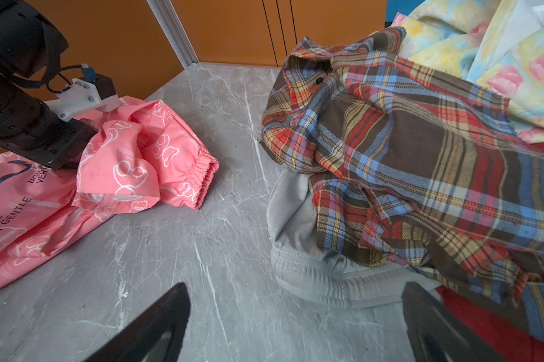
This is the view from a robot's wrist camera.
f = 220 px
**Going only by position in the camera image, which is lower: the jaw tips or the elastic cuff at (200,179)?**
In the camera image, the jaw tips appear lower than the elastic cuff at (200,179).

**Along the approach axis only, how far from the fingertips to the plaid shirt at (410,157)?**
Approximately 3.5 inches.

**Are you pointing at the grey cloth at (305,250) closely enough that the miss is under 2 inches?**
no

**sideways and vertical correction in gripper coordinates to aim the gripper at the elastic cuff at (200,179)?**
Shift 5.4 inches left and 2.7 inches down.

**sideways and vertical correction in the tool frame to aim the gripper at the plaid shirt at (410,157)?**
Move the gripper 3.5 inches right and 0.9 inches up.

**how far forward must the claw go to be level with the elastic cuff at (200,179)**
Around 8.6 inches forward.

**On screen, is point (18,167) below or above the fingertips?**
In the shot, point (18,167) is above the fingertips.

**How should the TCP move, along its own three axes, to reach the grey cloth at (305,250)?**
In the end effector's own frame, reaching the grey cloth at (305,250) takes a move of 0.4 inches right, 2.6 inches down and 3.5 inches forward.

